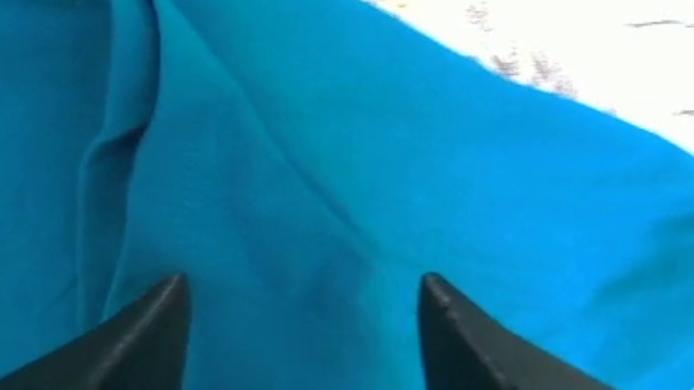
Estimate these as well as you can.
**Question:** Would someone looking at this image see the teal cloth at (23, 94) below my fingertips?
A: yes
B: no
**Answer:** B

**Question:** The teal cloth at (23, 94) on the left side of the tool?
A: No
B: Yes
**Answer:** B

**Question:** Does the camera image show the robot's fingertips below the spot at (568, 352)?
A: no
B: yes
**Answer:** A

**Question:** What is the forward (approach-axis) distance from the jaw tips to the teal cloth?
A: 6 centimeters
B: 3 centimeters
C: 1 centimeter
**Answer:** B

